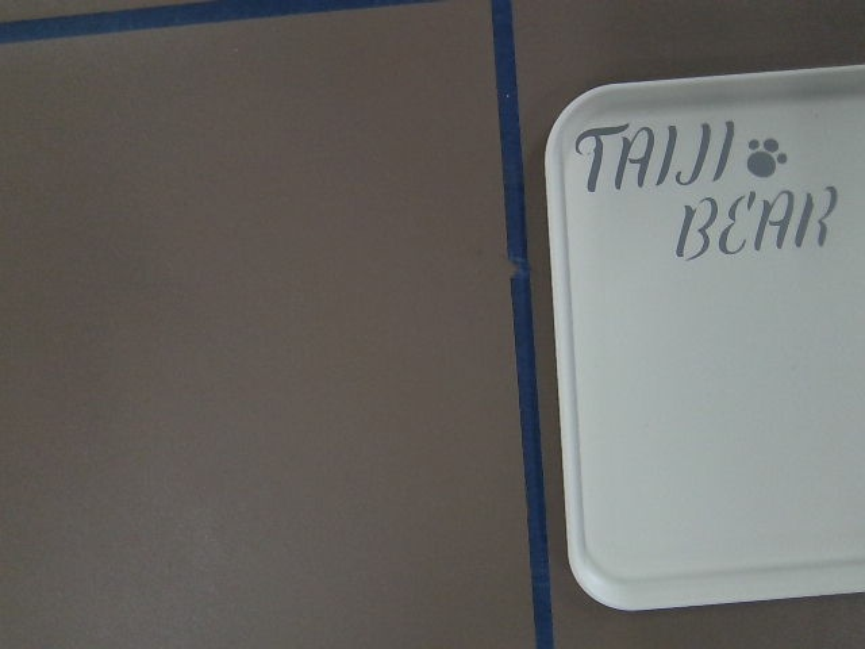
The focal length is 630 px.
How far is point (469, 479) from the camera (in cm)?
33.5
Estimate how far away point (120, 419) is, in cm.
33.2
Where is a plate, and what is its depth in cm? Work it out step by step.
Location: (718, 407)
Opposite edges: (702, 78), (733, 602)
Apparent span = sqrt((733 - 702)**2 + (602 - 78)**2) = 525 px
Real span ~ 27.2 cm
Distance from the camera = focal length * real span / apparent span = 630 * 27.2 / 525 = 32.6 cm
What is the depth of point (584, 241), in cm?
31.7
